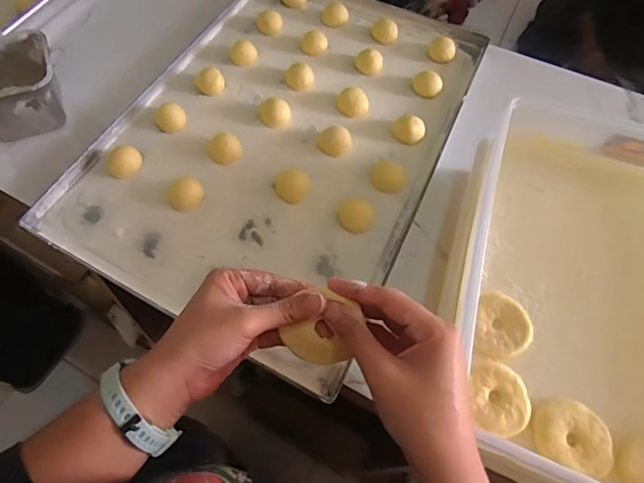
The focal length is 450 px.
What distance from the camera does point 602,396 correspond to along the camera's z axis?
0.433 metres

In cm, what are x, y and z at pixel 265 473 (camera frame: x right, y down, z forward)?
(-13.6, 52.9, 106.8)

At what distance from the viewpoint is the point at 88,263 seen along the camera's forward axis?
487mm

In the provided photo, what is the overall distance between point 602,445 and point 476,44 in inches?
22.92

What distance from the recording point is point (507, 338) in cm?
43.0

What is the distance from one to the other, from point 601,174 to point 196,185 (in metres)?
0.454

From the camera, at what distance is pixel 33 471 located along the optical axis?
0.873 feet

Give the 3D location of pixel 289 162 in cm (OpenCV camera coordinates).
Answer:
(-4.6, -10.7, 58.8)

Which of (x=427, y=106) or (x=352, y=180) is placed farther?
(x=427, y=106)

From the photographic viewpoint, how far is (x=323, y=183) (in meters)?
0.576

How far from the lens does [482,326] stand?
43.5cm

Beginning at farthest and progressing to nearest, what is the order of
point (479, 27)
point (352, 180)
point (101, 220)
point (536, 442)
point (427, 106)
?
point (479, 27) → point (427, 106) → point (352, 180) → point (101, 220) → point (536, 442)

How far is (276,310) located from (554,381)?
0.276 metres

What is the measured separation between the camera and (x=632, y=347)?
0.450 meters

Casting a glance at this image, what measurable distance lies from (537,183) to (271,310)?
35.7cm

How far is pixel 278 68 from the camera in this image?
66.2cm

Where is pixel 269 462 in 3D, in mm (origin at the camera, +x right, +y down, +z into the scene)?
(-126, 503, 1066)

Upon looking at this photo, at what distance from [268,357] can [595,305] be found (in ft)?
1.043

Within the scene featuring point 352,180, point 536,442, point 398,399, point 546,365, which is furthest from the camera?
point 352,180

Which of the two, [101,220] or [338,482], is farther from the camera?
[338,482]

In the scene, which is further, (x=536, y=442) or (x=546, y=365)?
(x=546, y=365)

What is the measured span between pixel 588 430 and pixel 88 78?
725mm

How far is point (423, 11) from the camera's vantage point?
66.19 inches
